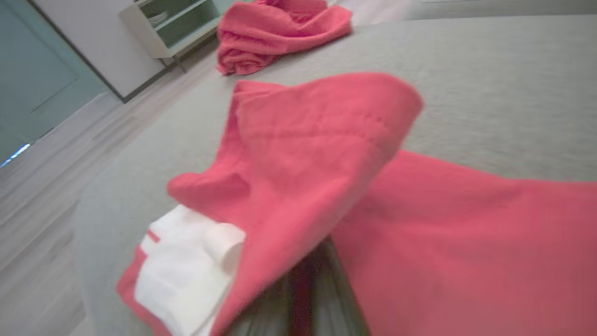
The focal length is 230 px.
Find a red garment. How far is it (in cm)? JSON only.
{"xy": [270, 28], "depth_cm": 28.0}
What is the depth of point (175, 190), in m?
0.147
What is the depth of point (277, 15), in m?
0.278
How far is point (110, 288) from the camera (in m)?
0.185
